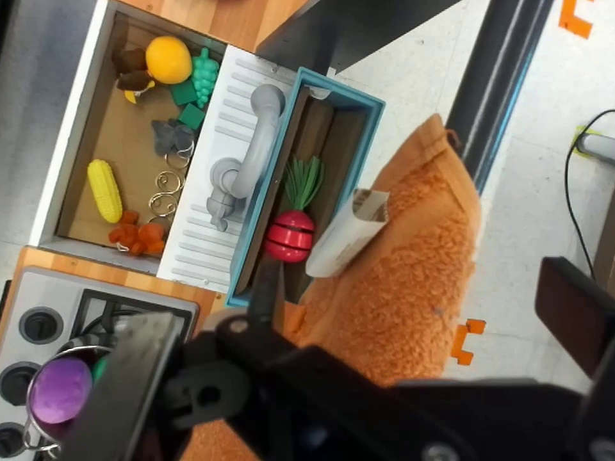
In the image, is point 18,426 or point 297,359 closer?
point 297,359

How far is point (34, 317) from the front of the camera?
583 mm

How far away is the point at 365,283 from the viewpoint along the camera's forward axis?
7.10 inches

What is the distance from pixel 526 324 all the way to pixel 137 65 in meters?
1.46

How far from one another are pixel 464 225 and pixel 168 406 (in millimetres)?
112

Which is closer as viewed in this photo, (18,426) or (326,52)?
(326,52)

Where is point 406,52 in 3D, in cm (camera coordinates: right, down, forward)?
(27.7, -49.9, 129.9)

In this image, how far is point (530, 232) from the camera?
1.51m

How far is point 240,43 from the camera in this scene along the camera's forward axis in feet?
1.95

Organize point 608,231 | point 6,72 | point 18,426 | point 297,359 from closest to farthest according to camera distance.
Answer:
point 297,359 < point 18,426 < point 6,72 < point 608,231

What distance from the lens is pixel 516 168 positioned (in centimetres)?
145.5

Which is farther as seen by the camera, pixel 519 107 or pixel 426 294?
pixel 519 107

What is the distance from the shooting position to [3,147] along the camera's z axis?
1100 millimetres

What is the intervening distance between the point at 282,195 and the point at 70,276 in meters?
0.28

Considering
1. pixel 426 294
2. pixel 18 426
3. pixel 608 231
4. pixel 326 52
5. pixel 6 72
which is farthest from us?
pixel 608 231

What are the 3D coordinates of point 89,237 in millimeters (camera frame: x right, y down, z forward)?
(-296, 10, 660)

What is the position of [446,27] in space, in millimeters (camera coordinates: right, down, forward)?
(394, -578, 1314)

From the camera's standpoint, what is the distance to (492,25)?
0.557 feet

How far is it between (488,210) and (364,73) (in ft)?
1.91

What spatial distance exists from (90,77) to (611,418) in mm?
643

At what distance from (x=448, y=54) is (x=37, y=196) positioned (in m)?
1.13

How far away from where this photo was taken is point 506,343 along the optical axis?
1.57 m

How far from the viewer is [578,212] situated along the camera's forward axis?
1550 mm
